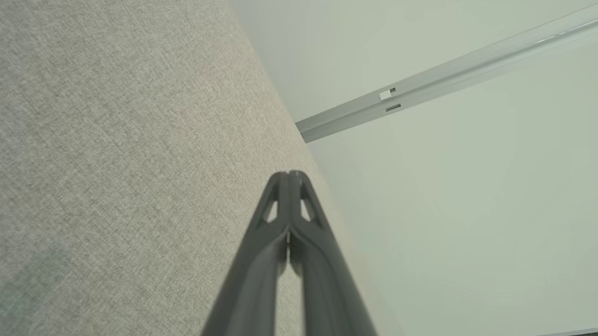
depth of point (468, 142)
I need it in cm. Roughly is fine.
It's about 76 cm away.
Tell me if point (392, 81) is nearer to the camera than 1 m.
yes
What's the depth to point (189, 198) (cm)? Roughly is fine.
It's roughly 20 cm from the lens.
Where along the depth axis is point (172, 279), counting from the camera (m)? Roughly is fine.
Somewhere near 0.18 m.
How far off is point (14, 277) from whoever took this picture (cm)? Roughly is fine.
Roughly 11 cm from the viewpoint.
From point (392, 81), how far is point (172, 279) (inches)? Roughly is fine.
My estimate is 26 in.
